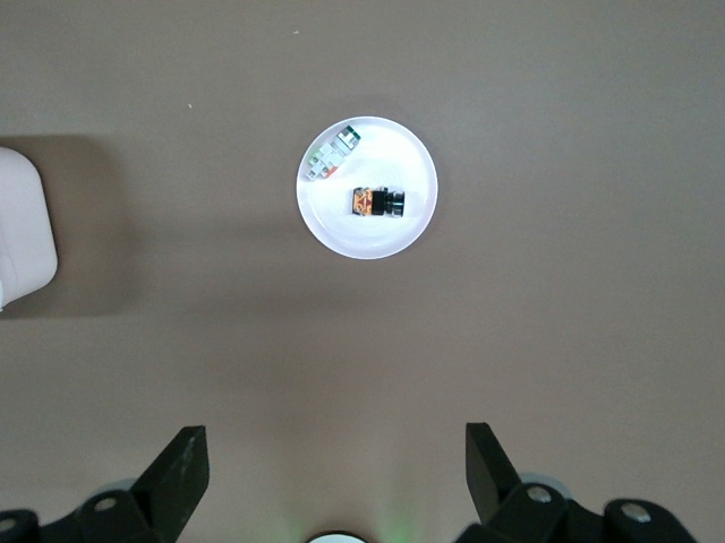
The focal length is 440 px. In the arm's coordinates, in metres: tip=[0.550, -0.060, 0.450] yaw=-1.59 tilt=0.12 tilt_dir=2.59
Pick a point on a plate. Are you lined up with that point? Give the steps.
Plate: pixel (374, 243)
Where the gripper would land: (374, 245)
Gap right in the picture ≈ 0.001 m
Gap up in the picture ≈ 0.002 m
Picture right, in the arm's axes = (cos(yaw), sin(yaw)) = (cos(-1.59), sin(-1.59)) = (-0.019, -1.000)
Picture up, in the arm's axes = (-sin(yaw), cos(yaw)) = (1.000, -0.019)
Move = gap right * picture right + gap up * picture up = 0.001 * (-0.019, -1.000) + 0.002 * (1.000, -0.019) = (0.002, -0.001) m
New position = tip + move = (0.550, -0.060) + (0.002, -0.001) = (0.552, -0.061) m
Distance to move = sqrt(0.002^2 + (-0.001)^2) = 0.002 m
Lined up (within 0.02 m)? 0.002 < 0.02, so yes
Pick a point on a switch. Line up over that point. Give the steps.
Switch: pixel (376, 201)
Where the gripper would land: (374, 245)
Gap right in the picture ≈ 0.005 m
Gap up in the picture ≈ 0.061 m
Picture right, in the arm's axes = (cos(yaw), sin(yaw)) = (cos(-1.59), sin(-1.59)) = (-0.019, -1.000)
Picture up, in the arm's axes = (-sin(yaw), cos(yaw)) = (1.000, -0.019)
Move = gap right * picture right + gap up * picture up = 0.005 * (-0.019, -1.000) + 0.061 * (1.000, -0.019) = (0.061, -0.006) m
New position = tip + move = (0.550, -0.060) + (0.061, -0.006) = (0.611, -0.066) m
Distance to move = sqrt(0.061^2 + (-0.006)^2) = 0.061 m
Lined up before moving (within 0.02 m)? 0.061 >= 0.02, so no
